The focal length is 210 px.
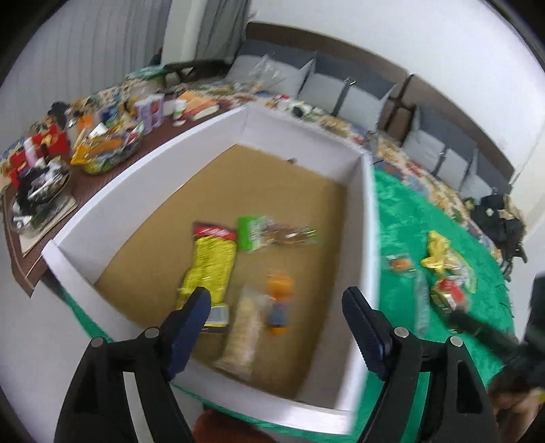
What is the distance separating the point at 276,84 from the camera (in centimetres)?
111.4

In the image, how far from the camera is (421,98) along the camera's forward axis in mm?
963

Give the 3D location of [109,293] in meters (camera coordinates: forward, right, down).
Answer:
(0.200, -0.211, 0.075)

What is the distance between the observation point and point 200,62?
1.052 metres

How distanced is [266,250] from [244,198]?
113 mm

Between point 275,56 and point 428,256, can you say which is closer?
point 428,256

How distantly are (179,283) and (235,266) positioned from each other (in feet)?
0.260

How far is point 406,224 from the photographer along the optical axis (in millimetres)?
455

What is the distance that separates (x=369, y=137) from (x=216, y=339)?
4.127ft

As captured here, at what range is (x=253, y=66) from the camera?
3.426 feet

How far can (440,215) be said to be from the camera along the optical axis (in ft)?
1.853

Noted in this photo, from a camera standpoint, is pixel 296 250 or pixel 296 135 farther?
pixel 296 135

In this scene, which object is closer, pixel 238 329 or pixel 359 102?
pixel 238 329

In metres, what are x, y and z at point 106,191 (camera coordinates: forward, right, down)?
(0.183, -0.196, -0.050)

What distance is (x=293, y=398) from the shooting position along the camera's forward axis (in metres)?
0.181

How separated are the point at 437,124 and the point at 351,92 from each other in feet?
2.090

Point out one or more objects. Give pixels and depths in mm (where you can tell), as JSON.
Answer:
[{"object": "green-topped clear packet", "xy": [269, 233]}, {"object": "yellow crinkled snack bag", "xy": [209, 269], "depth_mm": 253}, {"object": "pale cream-wrapped snack bar", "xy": [244, 336], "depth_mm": 207}, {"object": "brown floor", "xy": [284, 184], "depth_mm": 420}, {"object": "orange sausage stick", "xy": [280, 305], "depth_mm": 254}]

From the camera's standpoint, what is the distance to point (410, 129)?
108.6cm
